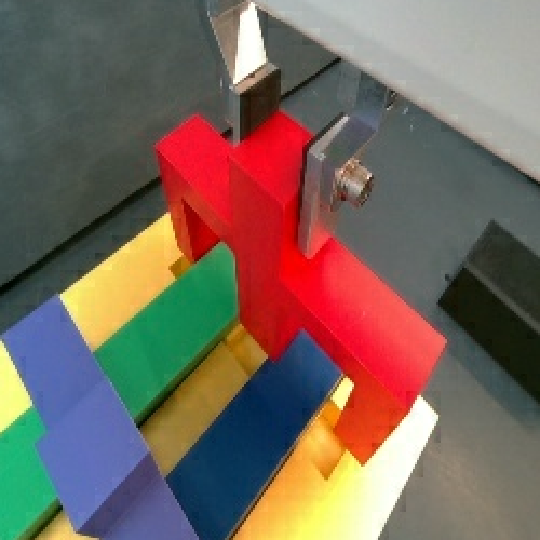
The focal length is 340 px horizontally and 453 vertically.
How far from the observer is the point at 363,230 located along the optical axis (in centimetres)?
37.5

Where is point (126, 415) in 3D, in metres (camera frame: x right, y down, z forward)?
(-0.059, 0.045, 0.136)

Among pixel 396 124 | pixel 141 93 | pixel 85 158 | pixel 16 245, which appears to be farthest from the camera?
pixel 396 124

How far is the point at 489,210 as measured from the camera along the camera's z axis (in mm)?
414

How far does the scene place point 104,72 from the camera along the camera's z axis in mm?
321

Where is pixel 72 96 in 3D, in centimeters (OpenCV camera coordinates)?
(-18.3, -12.1, 30.6)

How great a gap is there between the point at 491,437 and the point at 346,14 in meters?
0.31

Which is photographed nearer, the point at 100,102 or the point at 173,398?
the point at 173,398

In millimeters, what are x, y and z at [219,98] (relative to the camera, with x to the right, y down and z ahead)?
(-60, -153, 399)

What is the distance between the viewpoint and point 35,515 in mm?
156

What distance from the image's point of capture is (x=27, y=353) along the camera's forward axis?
6.85 inches

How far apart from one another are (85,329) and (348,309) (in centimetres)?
18.3

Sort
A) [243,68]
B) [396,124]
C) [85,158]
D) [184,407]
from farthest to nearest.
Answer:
[396,124], [85,158], [184,407], [243,68]

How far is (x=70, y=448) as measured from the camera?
0.13 m

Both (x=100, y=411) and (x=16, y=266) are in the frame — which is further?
(x=16, y=266)

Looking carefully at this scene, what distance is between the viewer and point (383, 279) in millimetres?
347

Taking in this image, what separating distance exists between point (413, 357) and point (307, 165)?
0.227ft

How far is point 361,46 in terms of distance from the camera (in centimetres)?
7.3

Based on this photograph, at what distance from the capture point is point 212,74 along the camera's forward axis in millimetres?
391

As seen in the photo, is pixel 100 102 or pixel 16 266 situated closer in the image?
pixel 16 266

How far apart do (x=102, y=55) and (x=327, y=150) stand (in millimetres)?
303

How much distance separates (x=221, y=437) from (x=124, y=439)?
6.0 centimetres

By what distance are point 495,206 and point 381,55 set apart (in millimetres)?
431
